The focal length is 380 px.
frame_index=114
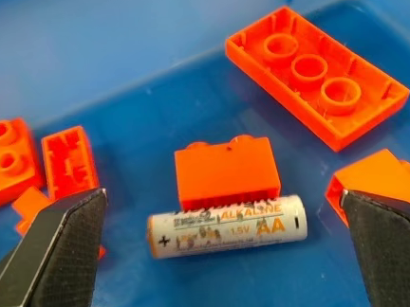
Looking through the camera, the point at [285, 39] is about 17.1 centimetres away.
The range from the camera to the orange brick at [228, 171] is 13.6 centimetres.
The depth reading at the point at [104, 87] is 17.6 centimetres.
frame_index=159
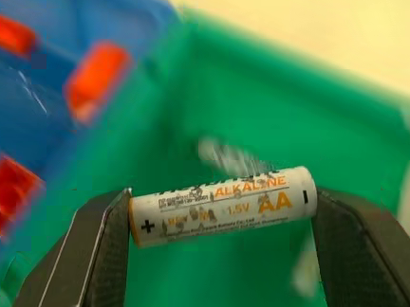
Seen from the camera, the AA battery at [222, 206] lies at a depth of 9.3 centimetres.
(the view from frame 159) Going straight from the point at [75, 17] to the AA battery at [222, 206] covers 14.3 centimetres.
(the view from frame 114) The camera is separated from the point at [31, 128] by 17.0 centimetres.
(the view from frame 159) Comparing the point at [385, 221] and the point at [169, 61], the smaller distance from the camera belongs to the point at [385, 221].
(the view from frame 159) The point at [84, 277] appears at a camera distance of 6.0 centimetres.
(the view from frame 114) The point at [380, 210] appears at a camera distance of 8.7 centimetres.
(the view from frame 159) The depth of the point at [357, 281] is 7.3 centimetres.
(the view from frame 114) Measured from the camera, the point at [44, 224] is 7.0 centimetres away.
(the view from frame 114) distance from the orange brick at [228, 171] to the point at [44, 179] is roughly 7.9 centimetres
